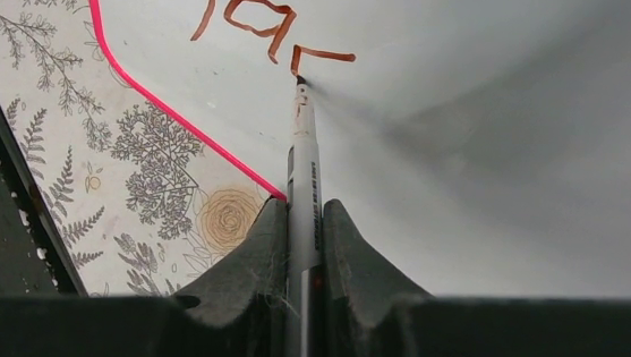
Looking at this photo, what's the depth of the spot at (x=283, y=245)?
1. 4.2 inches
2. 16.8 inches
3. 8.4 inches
1.
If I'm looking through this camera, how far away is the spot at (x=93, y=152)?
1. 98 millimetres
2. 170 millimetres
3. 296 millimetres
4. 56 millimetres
3.
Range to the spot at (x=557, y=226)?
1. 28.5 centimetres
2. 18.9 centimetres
2.
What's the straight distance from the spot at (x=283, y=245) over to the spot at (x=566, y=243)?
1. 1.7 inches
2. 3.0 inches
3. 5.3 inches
3.
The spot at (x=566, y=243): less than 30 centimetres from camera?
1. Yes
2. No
1.
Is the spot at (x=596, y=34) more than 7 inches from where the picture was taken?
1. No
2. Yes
1.
